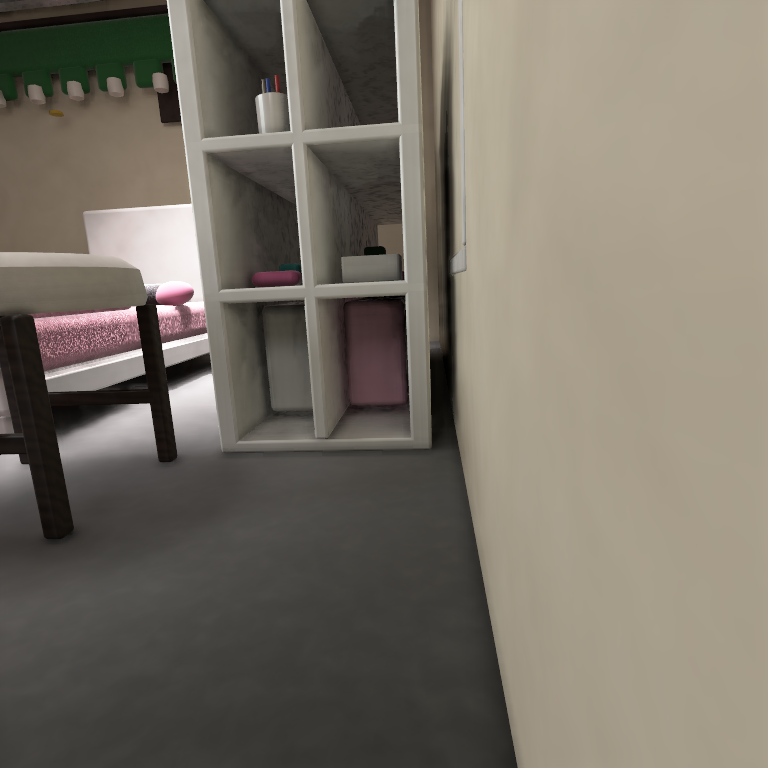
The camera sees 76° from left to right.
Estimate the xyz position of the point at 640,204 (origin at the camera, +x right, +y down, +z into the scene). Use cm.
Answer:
(9.0, -6.3, 17.2)

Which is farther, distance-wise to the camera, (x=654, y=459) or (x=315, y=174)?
(x=315, y=174)

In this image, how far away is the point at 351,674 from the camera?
2.043 feet

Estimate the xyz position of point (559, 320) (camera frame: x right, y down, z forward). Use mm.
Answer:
(102, -37, 284)

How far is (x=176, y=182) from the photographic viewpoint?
12.896ft

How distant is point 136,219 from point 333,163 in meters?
2.60

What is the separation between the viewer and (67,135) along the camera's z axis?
393.1cm

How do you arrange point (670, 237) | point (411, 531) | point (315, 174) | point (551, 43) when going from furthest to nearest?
point (315, 174), point (411, 531), point (551, 43), point (670, 237)

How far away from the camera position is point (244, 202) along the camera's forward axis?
5.199ft

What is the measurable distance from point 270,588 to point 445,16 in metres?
1.64

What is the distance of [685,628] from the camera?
0.15 m

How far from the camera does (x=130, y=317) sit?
2.32 meters

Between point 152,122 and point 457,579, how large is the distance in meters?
4.33

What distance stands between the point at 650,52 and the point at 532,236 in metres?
0.19

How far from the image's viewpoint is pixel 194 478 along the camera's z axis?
51.42 inches

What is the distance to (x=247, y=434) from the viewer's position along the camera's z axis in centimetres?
154.2

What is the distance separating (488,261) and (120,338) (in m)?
2.10

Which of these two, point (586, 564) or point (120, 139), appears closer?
point (586, 564)

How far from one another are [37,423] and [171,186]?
11.721ft

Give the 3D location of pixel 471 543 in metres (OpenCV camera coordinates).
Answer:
(0.164, 0.299, 0.917)

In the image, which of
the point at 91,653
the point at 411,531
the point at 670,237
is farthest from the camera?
the point at 411,531

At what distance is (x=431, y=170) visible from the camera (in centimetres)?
374.3

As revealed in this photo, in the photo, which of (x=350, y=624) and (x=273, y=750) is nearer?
(x=273, y=750)
